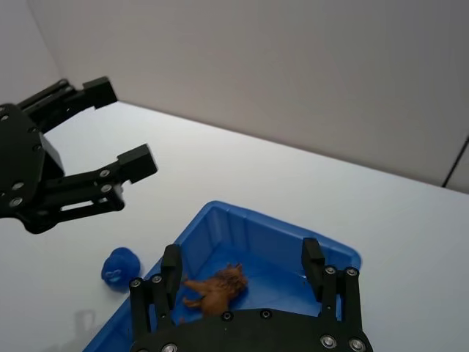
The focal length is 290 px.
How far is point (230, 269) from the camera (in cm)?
32.1
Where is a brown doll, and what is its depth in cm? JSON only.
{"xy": [215, 287], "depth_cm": 30.6}
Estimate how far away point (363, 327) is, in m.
0.296
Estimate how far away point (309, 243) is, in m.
0.167
